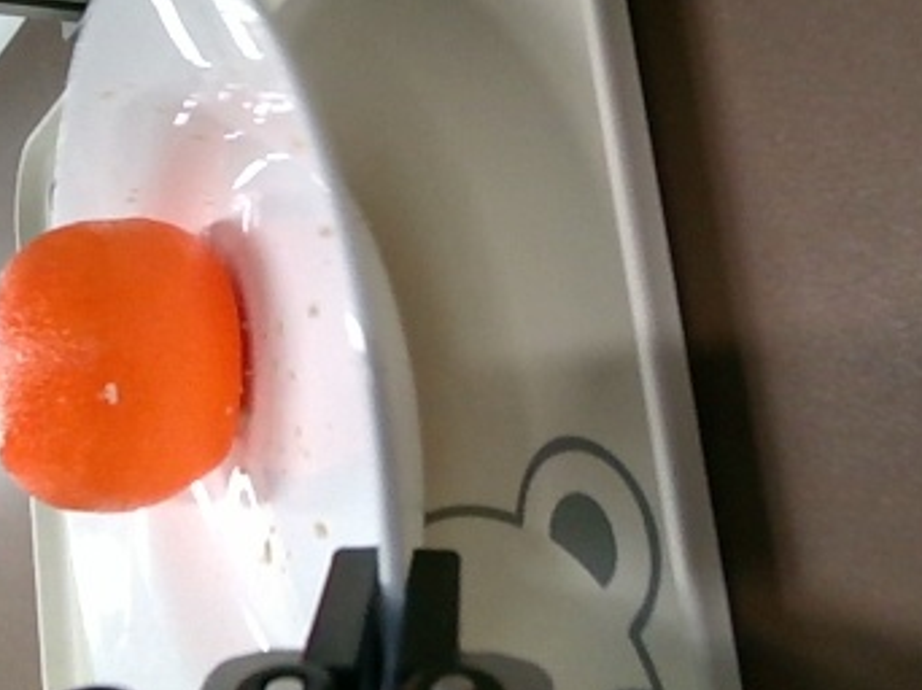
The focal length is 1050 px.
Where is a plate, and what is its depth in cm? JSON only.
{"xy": [289, 233], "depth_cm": 22.1}
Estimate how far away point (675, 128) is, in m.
0.167
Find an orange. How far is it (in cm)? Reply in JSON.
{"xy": [119, 362], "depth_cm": 22.7}
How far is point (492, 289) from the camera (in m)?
0.202
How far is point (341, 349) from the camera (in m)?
0.209
